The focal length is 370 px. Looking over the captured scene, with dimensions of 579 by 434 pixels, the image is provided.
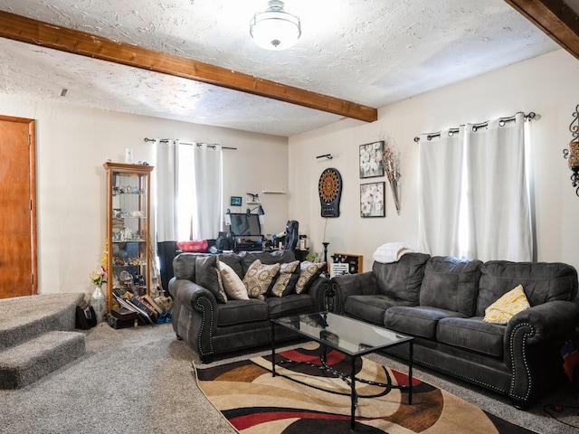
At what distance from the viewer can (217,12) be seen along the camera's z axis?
8.66ft

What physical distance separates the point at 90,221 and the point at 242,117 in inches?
100.0

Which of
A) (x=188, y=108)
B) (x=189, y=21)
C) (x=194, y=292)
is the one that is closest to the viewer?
(x=189, y=21)

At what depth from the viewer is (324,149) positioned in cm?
587

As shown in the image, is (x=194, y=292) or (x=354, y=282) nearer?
(x=194, y=292)

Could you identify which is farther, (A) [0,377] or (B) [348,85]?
(B) [348,85]

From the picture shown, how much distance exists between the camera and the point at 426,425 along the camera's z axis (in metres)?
2.29

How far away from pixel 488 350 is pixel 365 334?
86cm

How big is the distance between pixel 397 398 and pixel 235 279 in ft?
6.00

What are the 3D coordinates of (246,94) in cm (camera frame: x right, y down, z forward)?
(-51, -146, 438)

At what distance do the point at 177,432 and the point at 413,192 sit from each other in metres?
3.56

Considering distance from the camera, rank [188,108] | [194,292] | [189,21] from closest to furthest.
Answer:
[189,21] < [194,292] < [188,108]

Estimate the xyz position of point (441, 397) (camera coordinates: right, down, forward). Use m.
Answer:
(1.09, 1.30, 2.65)

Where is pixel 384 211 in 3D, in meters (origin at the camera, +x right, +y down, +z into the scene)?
(1.25, -0.08, 4.84)

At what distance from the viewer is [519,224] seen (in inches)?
135

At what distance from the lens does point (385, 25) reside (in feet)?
9.30

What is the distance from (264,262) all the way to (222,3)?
8.76 feet

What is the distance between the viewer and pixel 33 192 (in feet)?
14.9

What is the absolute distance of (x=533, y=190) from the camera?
136 inches

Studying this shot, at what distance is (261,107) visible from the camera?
4.91 meters

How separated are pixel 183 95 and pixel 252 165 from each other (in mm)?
2057

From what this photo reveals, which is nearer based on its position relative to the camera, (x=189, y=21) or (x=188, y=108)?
(x=189, y=21)

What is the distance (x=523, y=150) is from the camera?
3.44 m
